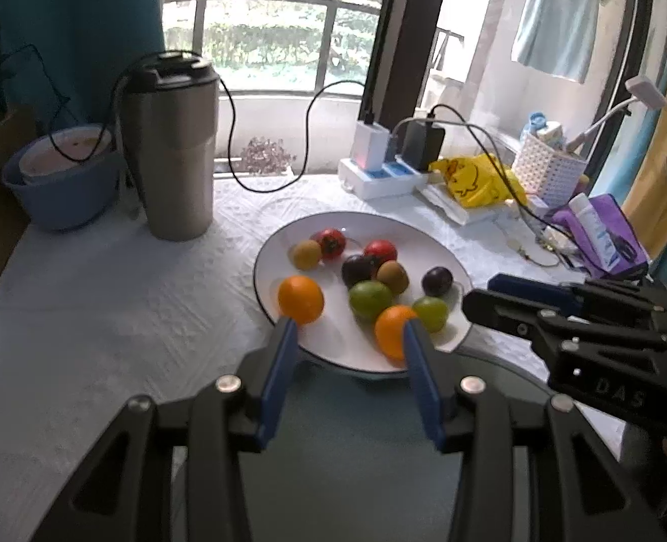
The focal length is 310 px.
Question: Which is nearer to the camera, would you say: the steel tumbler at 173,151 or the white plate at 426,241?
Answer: The steel tumbler.

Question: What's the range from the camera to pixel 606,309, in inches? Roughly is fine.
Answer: 5 inches.

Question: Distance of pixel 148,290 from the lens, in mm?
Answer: 228 millimetres.

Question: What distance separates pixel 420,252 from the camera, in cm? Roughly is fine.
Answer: 29 centimetres.

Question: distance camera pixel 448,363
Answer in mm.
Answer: 90 millimetres.

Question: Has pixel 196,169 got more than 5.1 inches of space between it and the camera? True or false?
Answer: True.

